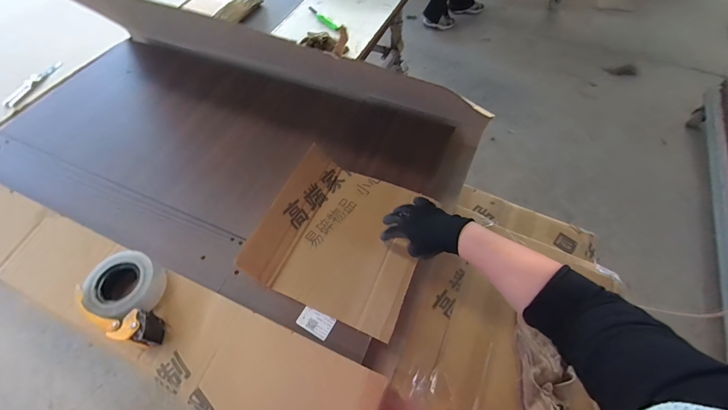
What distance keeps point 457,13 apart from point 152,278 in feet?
8.19

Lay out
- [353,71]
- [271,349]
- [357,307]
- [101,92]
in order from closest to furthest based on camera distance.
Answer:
[271,349]
[357,307]
[353,71]
[101,92]

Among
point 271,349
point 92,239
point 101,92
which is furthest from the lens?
point 101,92

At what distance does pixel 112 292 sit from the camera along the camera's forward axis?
53.5cm

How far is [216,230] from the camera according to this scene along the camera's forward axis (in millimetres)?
644

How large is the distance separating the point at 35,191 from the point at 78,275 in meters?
0.26

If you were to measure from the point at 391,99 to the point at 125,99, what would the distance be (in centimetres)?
78.0

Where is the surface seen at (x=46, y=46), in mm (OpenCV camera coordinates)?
(-1023, -511, 1032)

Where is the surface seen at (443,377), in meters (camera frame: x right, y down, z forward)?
(0.137, 0.296, 0.551)

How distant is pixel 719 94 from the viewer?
1.66 metres

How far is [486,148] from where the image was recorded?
1668mm

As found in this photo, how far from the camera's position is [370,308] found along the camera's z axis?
1.787 feet

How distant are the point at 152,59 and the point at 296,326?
1.00 m

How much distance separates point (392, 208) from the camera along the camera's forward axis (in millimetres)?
646

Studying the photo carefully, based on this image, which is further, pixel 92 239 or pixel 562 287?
pixel 92 239

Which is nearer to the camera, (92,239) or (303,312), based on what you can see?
(303,312)

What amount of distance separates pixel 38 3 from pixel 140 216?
0.89 metres

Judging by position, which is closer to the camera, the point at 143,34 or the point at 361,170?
the point at 361,170

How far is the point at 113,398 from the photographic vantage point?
1217 mm

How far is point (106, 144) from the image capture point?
81.4cm

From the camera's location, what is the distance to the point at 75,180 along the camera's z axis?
72.2 centimetres

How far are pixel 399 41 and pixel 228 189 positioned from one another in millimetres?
1537

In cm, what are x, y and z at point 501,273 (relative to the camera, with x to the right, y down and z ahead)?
(18.0, 8.9, 42.1)
